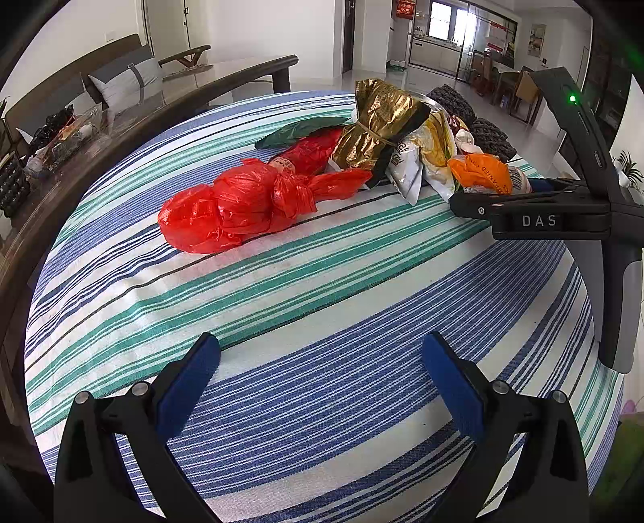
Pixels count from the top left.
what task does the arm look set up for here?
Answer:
It looks set up to pick up or sort the bags and packets on the table.
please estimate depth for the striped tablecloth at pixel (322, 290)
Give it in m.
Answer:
0.132
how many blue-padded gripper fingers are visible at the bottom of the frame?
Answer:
There are two blue-padded fingers.
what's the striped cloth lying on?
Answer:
a table
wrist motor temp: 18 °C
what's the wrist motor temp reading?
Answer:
The wrist motor temp reads 18 °C.
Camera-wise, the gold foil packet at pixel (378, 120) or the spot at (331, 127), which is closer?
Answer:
gold foil packet at pixel (378, 120)
